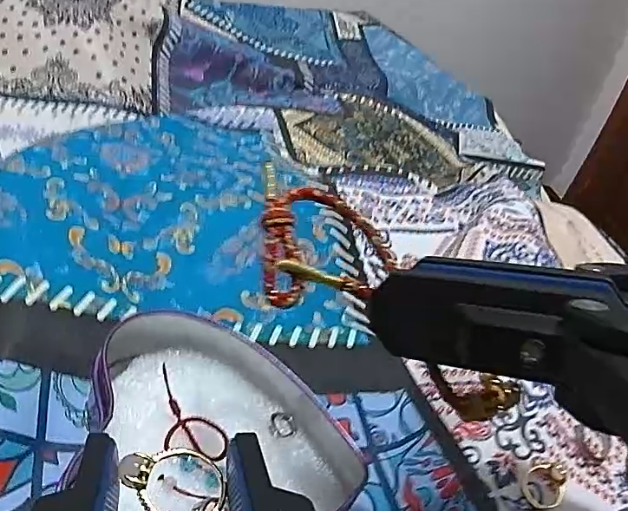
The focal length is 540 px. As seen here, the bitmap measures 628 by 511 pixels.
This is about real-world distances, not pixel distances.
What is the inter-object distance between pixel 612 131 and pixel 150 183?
2280 mm

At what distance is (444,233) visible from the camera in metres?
0.350

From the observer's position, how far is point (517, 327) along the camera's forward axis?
0.091 m

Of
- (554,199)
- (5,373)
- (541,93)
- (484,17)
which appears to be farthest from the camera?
(554,199)

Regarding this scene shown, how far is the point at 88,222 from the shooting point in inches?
9.48

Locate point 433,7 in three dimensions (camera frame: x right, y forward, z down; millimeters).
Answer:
(428, 1589, -802)

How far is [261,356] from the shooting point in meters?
0.191

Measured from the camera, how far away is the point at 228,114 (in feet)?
1.520

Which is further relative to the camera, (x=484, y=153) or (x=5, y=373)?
(x=484, y=153)

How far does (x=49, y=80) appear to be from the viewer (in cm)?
46.1

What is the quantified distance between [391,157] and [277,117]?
0.114 meters

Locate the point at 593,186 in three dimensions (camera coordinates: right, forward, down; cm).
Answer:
(124.8, 210.7, -32.3)

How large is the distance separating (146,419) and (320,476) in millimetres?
62

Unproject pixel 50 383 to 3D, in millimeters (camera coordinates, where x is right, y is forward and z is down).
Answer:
(-94, 171, 46)

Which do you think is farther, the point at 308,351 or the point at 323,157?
the point at 323,157

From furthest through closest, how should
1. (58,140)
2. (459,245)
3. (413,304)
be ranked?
(459,245)
(58,140)
(413,304)

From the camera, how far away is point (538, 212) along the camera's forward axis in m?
0.379

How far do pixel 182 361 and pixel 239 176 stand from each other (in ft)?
0.570

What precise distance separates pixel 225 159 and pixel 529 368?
0.307 m

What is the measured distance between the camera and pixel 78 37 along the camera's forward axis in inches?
18.91

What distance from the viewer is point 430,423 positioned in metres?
0.221

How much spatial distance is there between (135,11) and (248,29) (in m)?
0.212

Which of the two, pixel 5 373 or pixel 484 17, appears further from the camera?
pixel 484 17
